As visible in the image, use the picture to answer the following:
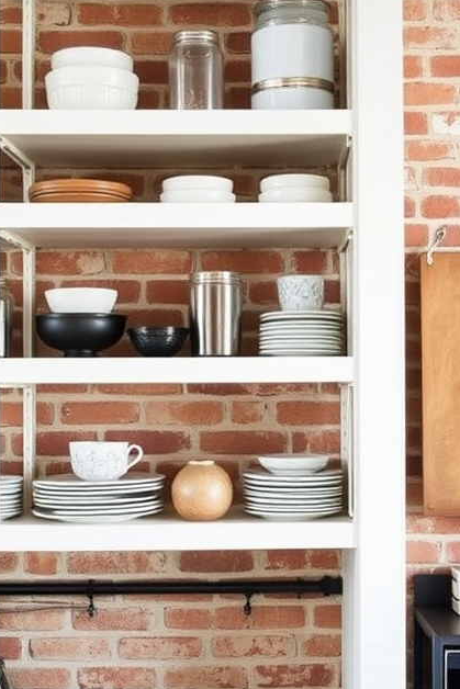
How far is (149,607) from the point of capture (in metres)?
2.80

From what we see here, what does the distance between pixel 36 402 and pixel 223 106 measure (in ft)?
2.88

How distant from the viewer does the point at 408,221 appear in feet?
9.22

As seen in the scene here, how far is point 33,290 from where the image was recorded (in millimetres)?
2839

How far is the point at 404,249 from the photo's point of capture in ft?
8.67

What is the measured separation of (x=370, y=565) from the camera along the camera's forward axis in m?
2.31

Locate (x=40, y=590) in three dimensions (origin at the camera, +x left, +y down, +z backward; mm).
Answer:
(475, 620, -2797)

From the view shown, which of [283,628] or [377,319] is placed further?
[283,628]

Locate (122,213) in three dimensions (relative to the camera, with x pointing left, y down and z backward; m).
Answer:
(0.23, -0.28, -2.41)

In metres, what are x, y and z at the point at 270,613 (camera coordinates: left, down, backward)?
(-0.10, 0.68, -2.78)

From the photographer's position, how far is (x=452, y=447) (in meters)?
2.73

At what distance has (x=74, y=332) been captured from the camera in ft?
8.19

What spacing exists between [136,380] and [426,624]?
876mm

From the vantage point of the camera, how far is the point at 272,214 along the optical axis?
2.38m

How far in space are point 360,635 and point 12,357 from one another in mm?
1118

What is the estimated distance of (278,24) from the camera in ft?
8.11

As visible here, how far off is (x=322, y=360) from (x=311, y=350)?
0.06 m

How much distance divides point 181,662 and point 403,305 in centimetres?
110

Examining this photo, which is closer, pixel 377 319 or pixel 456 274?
pixel 377 319

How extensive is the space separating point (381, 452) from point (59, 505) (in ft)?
2.34
